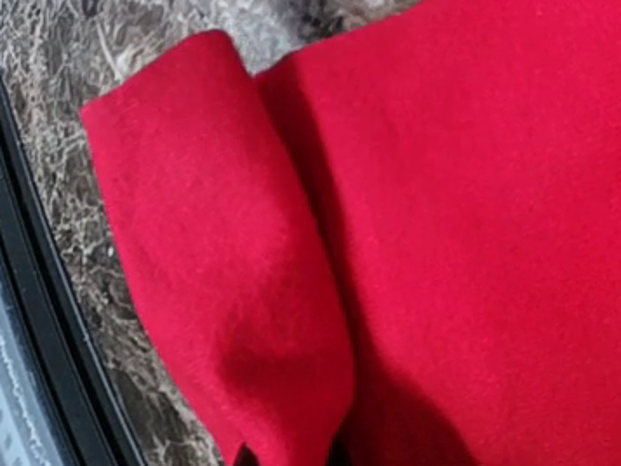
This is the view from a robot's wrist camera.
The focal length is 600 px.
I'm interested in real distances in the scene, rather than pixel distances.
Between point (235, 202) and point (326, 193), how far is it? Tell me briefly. Straight-line distance, point (326, 193) to point (235, 202): 1.4cm.
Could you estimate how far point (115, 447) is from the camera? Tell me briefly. The depth of point (115, 447) is 15.9cm.
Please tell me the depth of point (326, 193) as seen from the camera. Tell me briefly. The estimated depth of point (326, 193) from the camera is 8.6cm.
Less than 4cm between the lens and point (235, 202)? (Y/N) N
